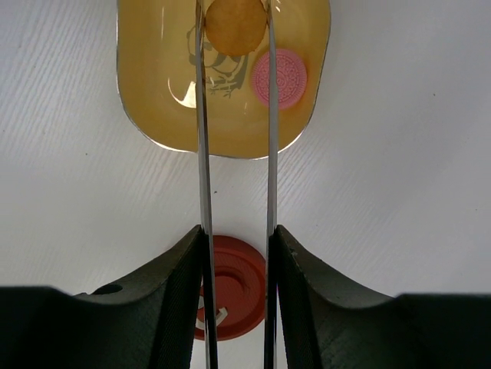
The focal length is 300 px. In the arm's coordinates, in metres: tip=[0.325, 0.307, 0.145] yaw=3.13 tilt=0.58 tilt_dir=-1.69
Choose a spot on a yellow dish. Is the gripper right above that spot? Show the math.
Yellow dish: at (156, 28)
Going straight down, the gripper lands at: (229, 167)
Offset right in the image ≈ -0.054 m
Offset up in the image ≈ 0.109 m
Image right, in the arm's axes = (cos(yaw), sin(yaw)) = (cos(3.13), sin(3.13)) = (-1.000, 0.012)
Image up, in the arm's axes = (-sin(yaw), cos(yaw)) = (-0.012, -1.000)
Move = offset right × image right + offset up × image up = -0.054 × (-1.000, 0.012) + 0.109 × (-0.012, -1.000) = (0.053, -0.110) m
Goal = tip + move = (0.325, 0.307) + (0.053, -0.110) = (0.378, 0.197) m
Distance to move = √(0.053² + (-0.110)²) = 0.122 m
Lined up (within 0.02 m)? 0.122 ≥ 0.02, so no
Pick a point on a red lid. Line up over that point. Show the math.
Red lid: at (239, 264)
Going straight down, the gripper lands at: (229, 167)
Offset right in the image ≈ 0.009 m
Offset up in the image ≈ -0.094 m
Image right, in the arm's axes = (cos(yaw), sin(yaw)) = (cos(3.13), sin(3.13)) = (-1.000, 0.012)
Image up, in the arm's axes = (-sin(yaw), cos(yaw)) = (-0.012, -1.000)
Move = offset right × image right + offset up × image up = 0.009 × (-1.000, 0.012) + (-0.094) × (-0.012, -1.000) = (-0.008, 0.094) m
Goal = tip + move = (0.325, 0.307) + (-0.008, 0.094) = (0.317, 0.401) m
Distance to move = √((-0.008)² + 0.094²) = 0.094 m
Already lined up (within 0.02 m)? 0.094 ≥ 0.02, so no
